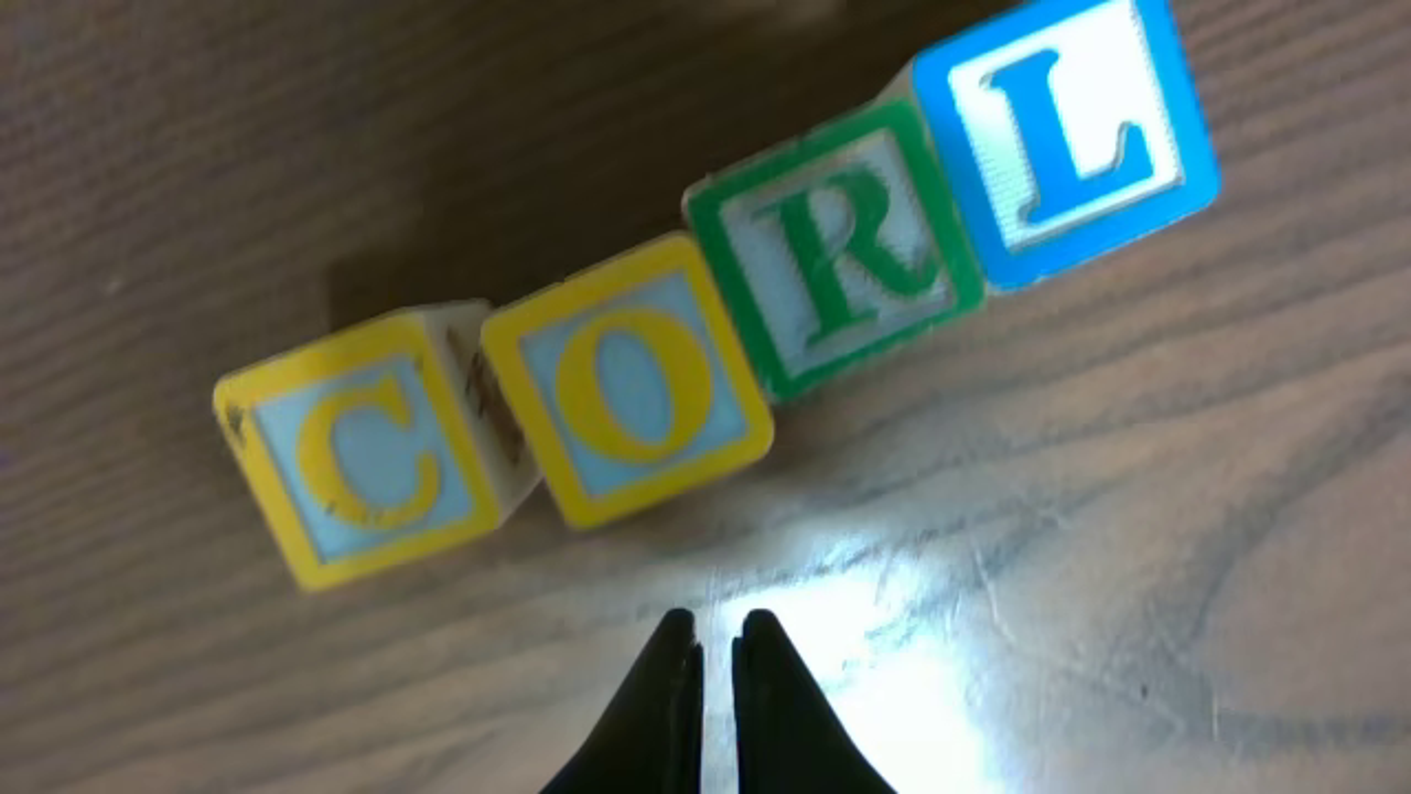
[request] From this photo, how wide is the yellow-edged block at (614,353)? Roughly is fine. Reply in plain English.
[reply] About 1 inch, judging by the image.
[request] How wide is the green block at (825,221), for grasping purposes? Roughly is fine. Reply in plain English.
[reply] About 1 inch across.
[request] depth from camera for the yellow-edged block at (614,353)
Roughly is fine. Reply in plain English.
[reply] It's roughly 3 inches from the lens.
